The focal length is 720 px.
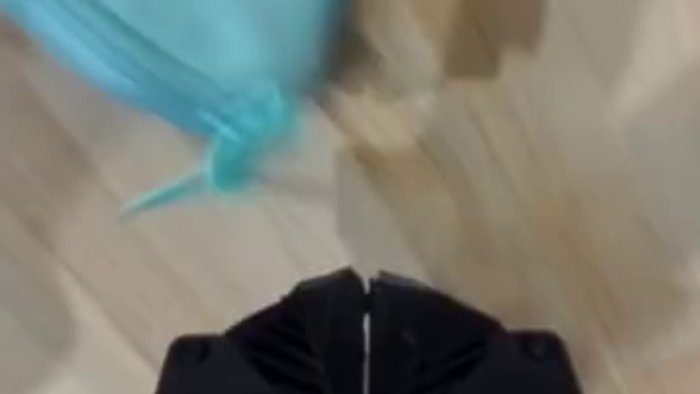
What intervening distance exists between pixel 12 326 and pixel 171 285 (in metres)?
0.082

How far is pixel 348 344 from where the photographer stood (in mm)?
172

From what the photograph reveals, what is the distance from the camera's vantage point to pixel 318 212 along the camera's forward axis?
0.933ft

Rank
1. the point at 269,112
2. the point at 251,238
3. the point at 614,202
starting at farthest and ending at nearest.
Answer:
the point at 251,238 → the point at 614,202 → the point at 269,112

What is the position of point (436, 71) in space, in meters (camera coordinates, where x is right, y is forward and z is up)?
(0.030, 0.256, 0.044)

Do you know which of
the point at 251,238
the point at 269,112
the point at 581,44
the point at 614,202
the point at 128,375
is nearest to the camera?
the point at 269,112

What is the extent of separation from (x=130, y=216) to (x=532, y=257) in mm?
163

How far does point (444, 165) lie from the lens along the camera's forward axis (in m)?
0.271

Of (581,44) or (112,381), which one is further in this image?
(112,381)

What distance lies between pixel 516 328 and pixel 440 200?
0.068 meters

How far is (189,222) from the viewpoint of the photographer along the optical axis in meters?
0.292

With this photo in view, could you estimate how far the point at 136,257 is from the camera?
0.990 feet

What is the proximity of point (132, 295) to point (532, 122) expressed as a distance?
182 millimetres

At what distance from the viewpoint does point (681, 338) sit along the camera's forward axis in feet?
0.965

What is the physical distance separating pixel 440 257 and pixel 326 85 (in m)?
0.083

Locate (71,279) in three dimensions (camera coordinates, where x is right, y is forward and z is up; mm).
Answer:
(-120, 310, -36)

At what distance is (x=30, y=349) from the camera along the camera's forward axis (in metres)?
0.330

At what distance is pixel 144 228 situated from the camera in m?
0.295

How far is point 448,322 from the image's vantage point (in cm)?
17.4

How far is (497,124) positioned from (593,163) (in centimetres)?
3.9

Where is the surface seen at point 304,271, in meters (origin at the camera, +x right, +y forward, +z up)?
(-0.019, 0.297, -0.031)

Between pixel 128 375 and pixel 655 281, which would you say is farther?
pixel 128 375

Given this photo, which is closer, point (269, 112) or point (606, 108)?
point (269, 112)
